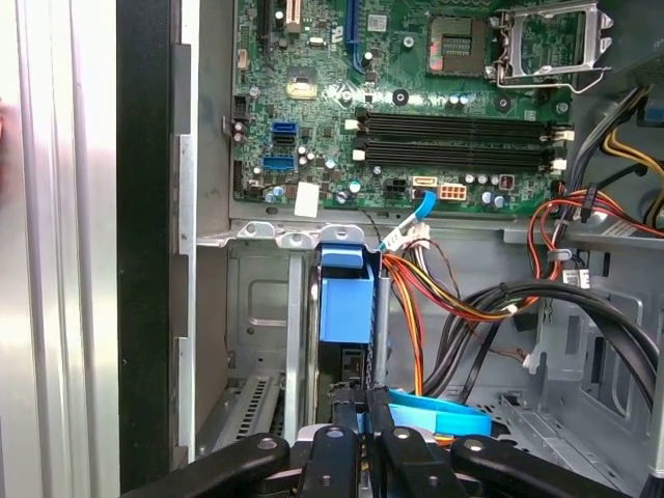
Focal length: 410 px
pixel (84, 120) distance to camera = 0.32 m
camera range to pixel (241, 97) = 0.30 m
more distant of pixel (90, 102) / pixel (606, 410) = pixel (90, 102)
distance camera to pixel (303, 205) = 0.30 m
